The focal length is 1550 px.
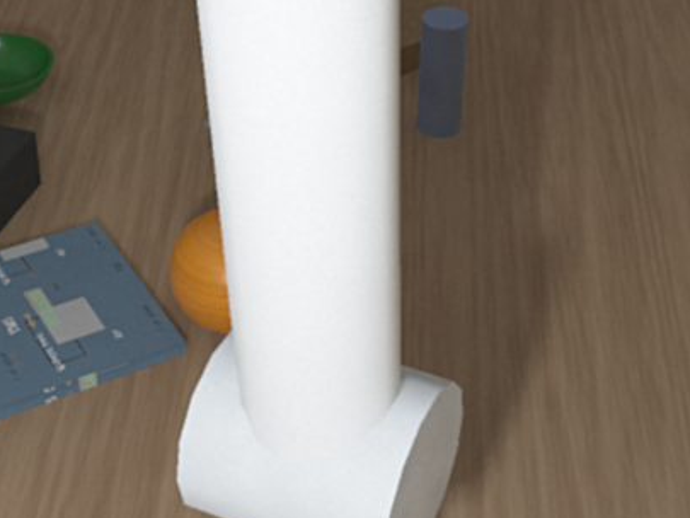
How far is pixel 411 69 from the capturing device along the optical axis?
1.162 metres

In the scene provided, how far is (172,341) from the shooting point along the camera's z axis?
0.905 meters

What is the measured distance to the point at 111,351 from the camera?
35.31 inches

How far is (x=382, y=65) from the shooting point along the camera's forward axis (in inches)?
18.12

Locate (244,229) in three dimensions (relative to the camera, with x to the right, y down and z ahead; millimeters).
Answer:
(-32, -10, 500)

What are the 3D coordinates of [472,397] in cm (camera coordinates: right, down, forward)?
(7.3, 7.9, 88.5)

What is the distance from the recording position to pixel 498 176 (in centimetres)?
105.9

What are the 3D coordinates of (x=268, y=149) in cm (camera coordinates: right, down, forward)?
(-2.3, -3.3, 46.9)

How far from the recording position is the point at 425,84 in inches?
42.24

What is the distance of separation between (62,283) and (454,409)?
15.82 inches

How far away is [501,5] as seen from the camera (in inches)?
49.12

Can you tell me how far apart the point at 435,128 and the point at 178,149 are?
18.1 cm

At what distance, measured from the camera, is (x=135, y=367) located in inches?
35.26

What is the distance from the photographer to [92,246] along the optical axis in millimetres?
975
